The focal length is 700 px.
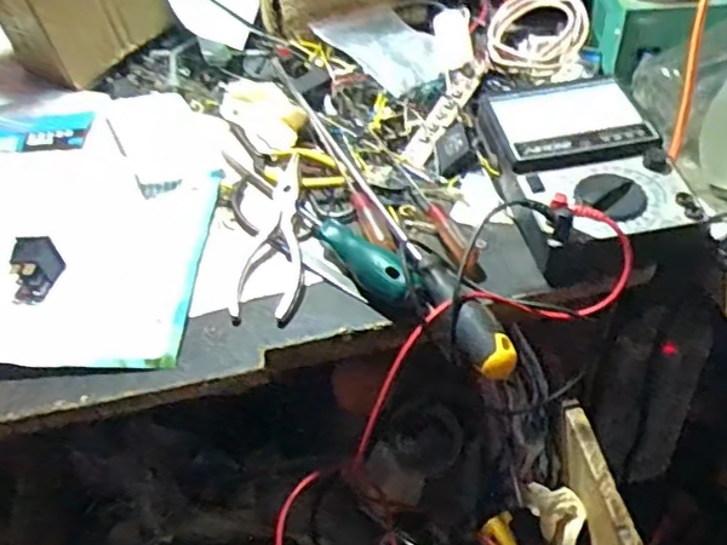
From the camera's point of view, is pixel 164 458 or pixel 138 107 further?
pixel 138 107

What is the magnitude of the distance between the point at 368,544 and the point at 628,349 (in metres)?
0.259

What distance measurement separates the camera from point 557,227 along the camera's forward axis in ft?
1.436

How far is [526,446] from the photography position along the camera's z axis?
509mm

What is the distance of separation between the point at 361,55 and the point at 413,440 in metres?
0.329

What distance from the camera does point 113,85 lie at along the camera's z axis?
69.8cm

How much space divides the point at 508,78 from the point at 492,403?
0.929 feet

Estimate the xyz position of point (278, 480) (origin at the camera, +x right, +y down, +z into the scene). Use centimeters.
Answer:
(-6.7, 16.2, 54.6)

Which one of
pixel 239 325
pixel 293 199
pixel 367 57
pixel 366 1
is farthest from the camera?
pixel 366 1

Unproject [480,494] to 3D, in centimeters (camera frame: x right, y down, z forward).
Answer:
(9.1, 17.2, 54.2)

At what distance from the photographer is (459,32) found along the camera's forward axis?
2.091ft

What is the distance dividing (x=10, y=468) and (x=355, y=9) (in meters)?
0.506

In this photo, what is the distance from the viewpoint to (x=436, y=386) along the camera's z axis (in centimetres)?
55.4

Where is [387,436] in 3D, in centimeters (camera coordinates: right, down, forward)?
(1.8, 12.3, 52.3)

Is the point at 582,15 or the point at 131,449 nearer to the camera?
the point at 131,449

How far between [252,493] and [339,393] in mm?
101

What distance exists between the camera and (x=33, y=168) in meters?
0.610

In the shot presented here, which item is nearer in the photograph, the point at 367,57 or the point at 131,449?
the point at 131,449

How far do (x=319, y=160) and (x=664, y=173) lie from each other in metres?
0.257

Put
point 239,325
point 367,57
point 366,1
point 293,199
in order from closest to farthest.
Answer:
point 239,325 → point 293,199 → point 367,57 → point 366,1

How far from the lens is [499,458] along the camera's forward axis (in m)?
0.551

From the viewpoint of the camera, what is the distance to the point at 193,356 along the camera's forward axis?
0.439 metres

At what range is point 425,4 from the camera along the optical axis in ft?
2.250
